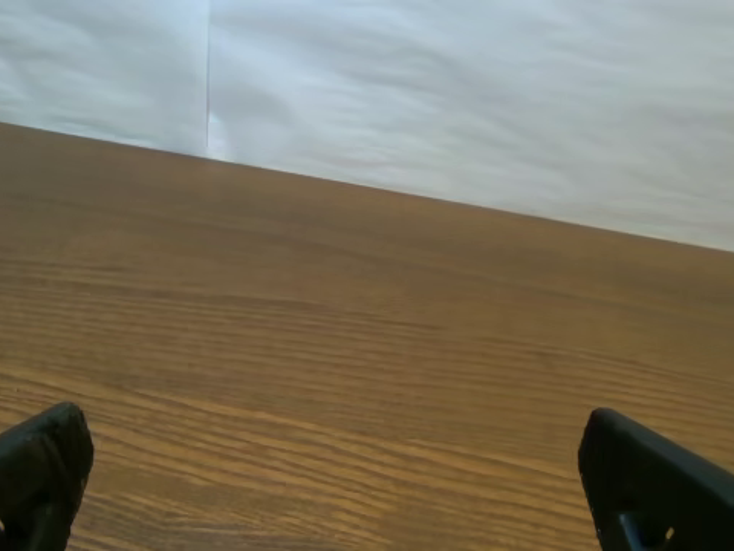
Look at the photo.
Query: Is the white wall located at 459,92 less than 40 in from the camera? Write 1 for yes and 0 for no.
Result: 1
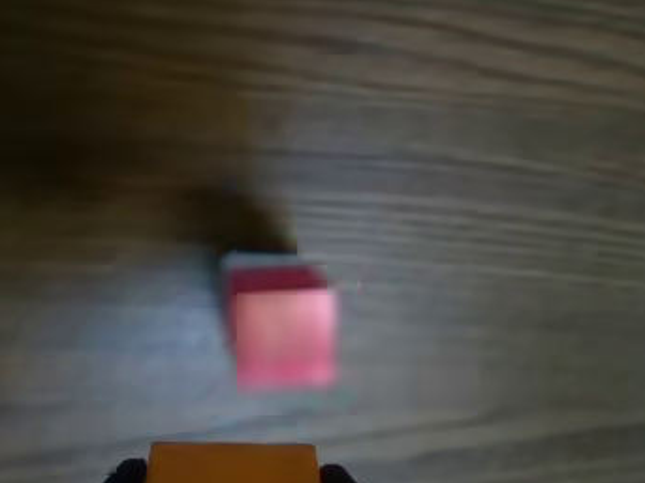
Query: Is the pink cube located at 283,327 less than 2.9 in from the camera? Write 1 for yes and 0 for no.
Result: 0
